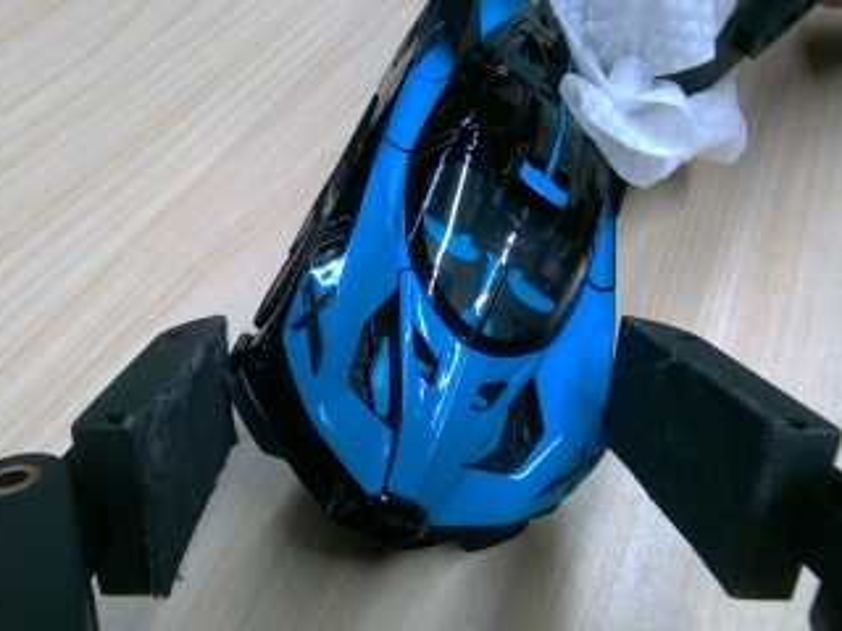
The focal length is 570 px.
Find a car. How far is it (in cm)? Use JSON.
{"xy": [419, 372], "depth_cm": 8.6}
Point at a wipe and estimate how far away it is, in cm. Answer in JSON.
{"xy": [656, 127], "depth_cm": 12.5}
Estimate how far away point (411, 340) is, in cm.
8.6
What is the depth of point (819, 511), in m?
0.064
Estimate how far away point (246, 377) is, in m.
0.087
